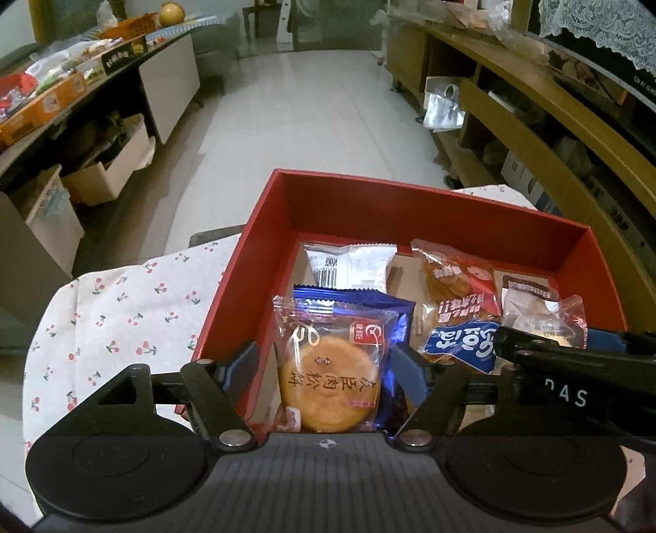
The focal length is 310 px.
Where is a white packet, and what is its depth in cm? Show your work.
Position in the image: (356, 265)
Opposite edges: (310, 268), (389, 268)
Apparent span = 389 - 310 = 79 px
Physical span: about 5.7 cm
Depth = focal length * physical span / apparent span = 310 * 5.7 / 79 = 22.4 cm
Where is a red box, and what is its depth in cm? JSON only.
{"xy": [299, 206], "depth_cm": 24.4}
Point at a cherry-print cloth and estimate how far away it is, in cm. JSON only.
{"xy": [108, 321], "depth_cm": 21.6}
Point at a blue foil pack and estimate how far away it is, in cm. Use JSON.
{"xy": [392, 411], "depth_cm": 15.7}
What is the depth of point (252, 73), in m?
1.474
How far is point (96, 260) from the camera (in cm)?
47.9
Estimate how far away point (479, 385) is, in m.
0.085
